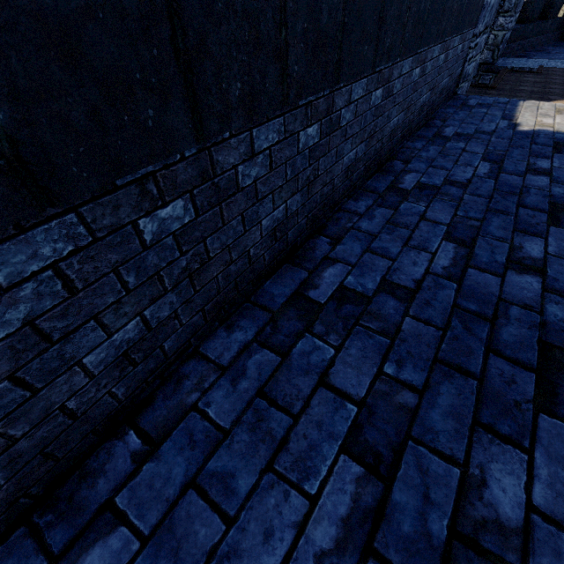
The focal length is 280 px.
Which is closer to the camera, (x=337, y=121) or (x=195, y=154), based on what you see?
(x=195, y=154)

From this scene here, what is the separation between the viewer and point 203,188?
1.46 m

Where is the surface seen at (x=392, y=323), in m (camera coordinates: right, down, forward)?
(0.79, 0.30, 2.00)

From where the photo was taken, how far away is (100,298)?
4.00 feet

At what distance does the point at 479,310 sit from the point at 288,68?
205 centimetres

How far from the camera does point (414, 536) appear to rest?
120cm

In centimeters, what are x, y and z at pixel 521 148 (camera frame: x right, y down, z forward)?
(347, -194, 409)

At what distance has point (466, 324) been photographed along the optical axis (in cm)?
196

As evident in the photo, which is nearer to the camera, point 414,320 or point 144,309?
point 144,309

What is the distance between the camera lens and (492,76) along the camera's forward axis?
11.5 metres

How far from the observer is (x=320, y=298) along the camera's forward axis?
218 centimetres

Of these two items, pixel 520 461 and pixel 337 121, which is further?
pixel 337 121

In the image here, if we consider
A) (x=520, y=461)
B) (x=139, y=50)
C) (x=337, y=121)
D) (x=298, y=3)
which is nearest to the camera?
(x=139, y=50)

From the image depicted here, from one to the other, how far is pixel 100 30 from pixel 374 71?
249 centimetres

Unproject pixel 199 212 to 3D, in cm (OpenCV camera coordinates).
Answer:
(-44, -37, 150)

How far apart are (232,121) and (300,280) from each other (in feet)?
4.16

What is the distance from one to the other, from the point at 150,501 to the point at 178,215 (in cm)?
135

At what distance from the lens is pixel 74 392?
1.29 m

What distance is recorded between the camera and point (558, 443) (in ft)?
4.71

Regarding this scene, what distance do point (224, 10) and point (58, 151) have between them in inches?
35.5

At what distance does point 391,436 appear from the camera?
4.90 ft

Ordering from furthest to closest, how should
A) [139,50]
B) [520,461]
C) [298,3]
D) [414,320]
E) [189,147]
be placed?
1. [414,320]
2. [298,3]
3. [520,461]
4. [189,147]
5. [139,50]

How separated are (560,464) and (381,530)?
959mm
